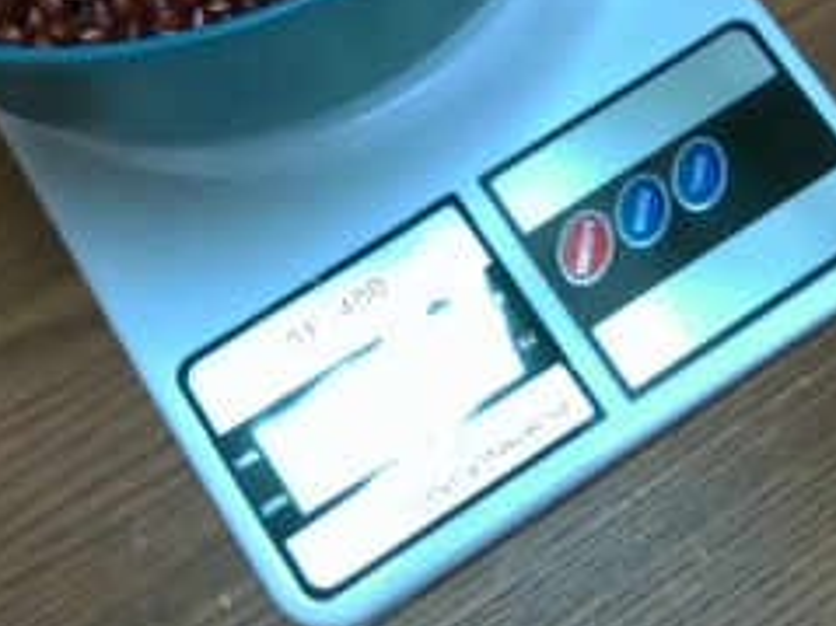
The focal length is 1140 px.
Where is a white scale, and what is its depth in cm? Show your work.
Pixel: (438, 288)
Opposite edges: (151, 389), (770, 20)
Size in the image = sqrt((770 - 151)^2 + (389 - 20)^2) = 721 px
Real size ≈ 15.2 cm
Distance from the camera = focal length * real size / size in the image = 1140 * 15.2 / 721 = 24.0 cm
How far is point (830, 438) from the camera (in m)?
0.24
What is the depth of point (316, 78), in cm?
18.7
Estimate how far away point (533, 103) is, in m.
0.24
